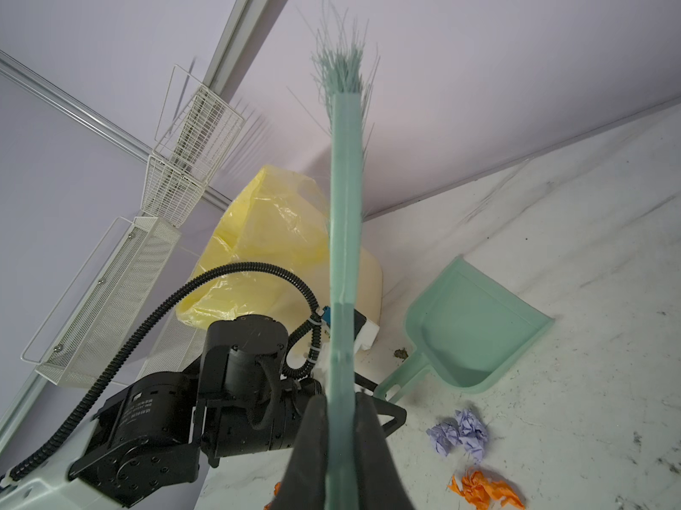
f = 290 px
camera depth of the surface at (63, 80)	610mm
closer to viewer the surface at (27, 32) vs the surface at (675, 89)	the surface at (675, 89)
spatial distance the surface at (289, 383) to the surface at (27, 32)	796mm
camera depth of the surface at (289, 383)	273mm
